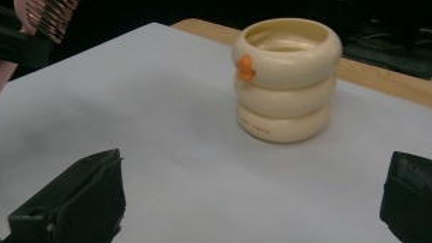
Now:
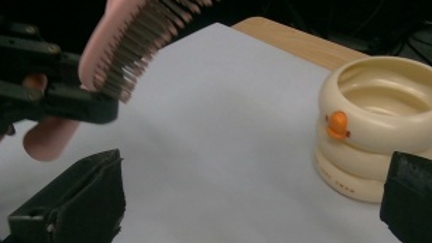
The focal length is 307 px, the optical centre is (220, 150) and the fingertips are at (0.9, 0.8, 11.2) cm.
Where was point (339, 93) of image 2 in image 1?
[245, 42]
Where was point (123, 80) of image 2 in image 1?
[53, 15]
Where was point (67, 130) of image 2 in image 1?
out of view
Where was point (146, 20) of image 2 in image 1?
out of view
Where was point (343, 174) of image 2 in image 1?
[258, 118]
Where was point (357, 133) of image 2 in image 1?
[262, 71]
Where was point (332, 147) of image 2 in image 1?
[244, 92]
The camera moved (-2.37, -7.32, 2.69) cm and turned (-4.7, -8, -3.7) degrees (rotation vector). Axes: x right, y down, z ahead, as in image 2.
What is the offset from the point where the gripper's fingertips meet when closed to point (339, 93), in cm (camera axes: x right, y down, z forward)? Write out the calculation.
Same point in image 1: (245, 42)
Lens distortion: small
Corrected for the turn = (245, 42) rotated by (4.7, 8, 3.7) degrees = (299, 13)
Parallax in y = 13 - 93 = -80 px
Pixels from centre = 13 - 150 = -137 px
Depth = (focal length * move down - pixels from centre * move ahead) / parallax = (307 * (-7.32) - (-137) * 2.69) / (-80) = (-2247.24 - (-368.53)) / (-80) = -1878.71 / (-80) = 23.5 cm
Right of the camera = (x - centre x) * depth / focal length = (339 - 220) * 23.5 / 307 = 9.1 cm
Down from the camera = (y - centre y) * depth / focal length = (93 - 150) * 23.5 / 307 = -4.4 cm
Offset = (right, down, depth) - fingertips = (9.1, -4.4, 23.5) - (0.9, 0.8, 11.2) = (8.2, -5.2, 12.3) cm
Would closing now pinch that exact spot? no
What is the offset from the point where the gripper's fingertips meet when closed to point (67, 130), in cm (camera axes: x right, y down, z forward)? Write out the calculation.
Same point in image 1: out of view, so can't triangulate
Estimated depth ~ 22.9 cm
Right of the camera = (x - centre x) * depth / focal length = (67 - 220) * 22.9 / 307 = -11.4 cm
Down from the camera = (y - centre y) * depth / focal length = (130 - 150) * 22.9 / 307 = -1.5 cm
Offset = (right, down, depth) - fingertips = (-11.4, -1.5, 22.9) - (0.9, 0.8, 11.2) = (-12.3, -2.3, 11.7) cm
Would closing now pinch that exact spot? no
